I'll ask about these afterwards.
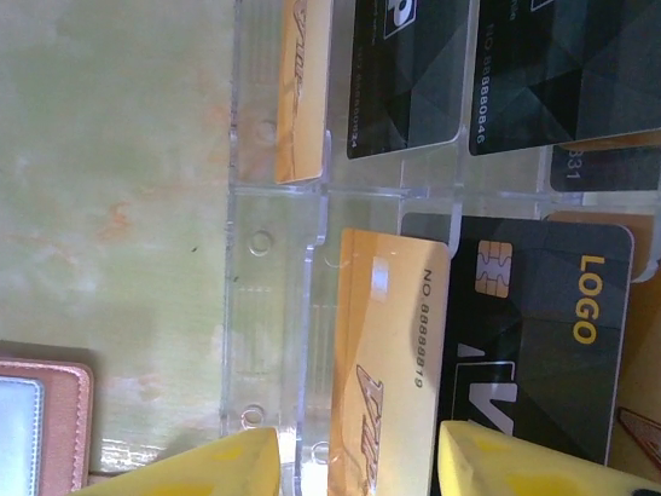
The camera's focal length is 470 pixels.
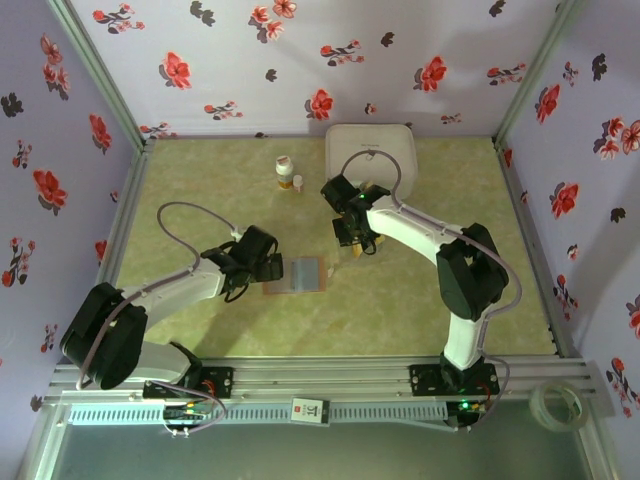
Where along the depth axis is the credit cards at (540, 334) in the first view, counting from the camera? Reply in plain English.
It's 9 centimeters away.
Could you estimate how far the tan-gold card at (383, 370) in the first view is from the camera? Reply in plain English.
11 centimeters from the camera.
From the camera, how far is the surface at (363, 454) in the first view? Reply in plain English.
Its depth is about 12 centimeters.
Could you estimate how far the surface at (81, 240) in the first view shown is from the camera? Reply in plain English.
The depth is 16 centimeters.
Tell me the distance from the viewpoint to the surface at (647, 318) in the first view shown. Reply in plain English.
Estimated at 8 centimeters.
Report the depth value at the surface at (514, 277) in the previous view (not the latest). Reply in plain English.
I'd say 9 centimeters.
